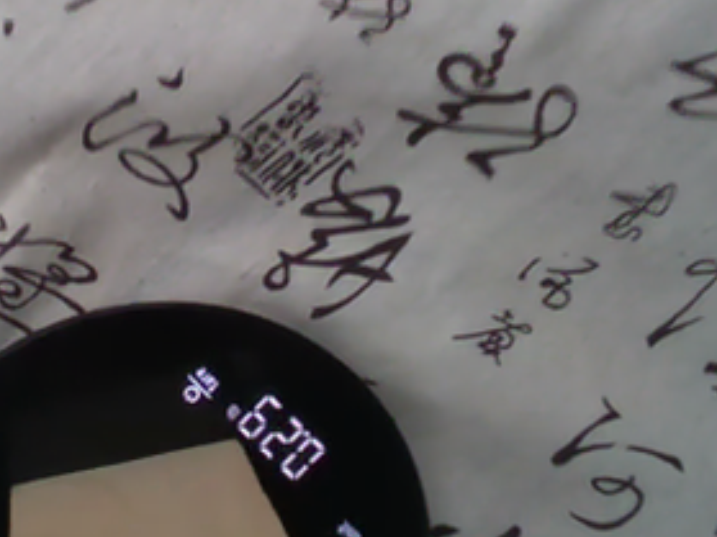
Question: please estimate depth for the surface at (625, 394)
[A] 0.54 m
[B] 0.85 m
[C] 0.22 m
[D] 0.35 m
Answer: D

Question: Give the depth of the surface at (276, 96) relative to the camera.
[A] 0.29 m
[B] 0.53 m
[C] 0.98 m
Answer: A

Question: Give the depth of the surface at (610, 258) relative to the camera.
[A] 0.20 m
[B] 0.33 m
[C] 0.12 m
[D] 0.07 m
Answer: B

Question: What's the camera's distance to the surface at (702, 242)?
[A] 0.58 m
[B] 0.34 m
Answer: B

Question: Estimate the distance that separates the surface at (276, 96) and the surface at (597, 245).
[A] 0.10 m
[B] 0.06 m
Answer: A

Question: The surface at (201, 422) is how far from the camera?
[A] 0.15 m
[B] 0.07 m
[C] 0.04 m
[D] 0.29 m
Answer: D

